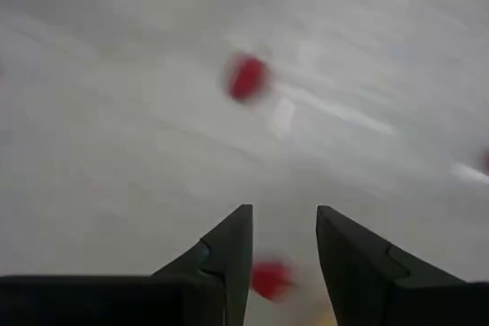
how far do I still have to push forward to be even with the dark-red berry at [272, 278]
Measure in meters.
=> 0.108
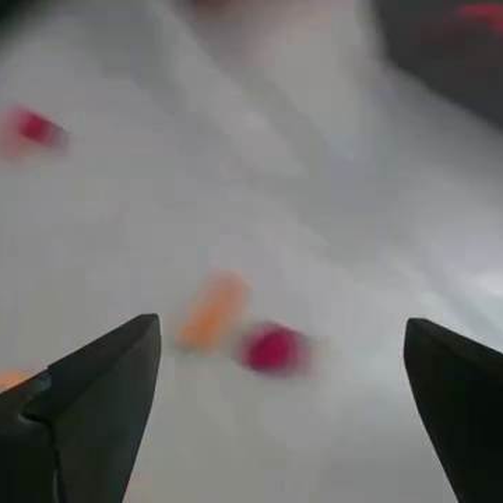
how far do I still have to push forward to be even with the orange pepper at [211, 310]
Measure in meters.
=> 0.173
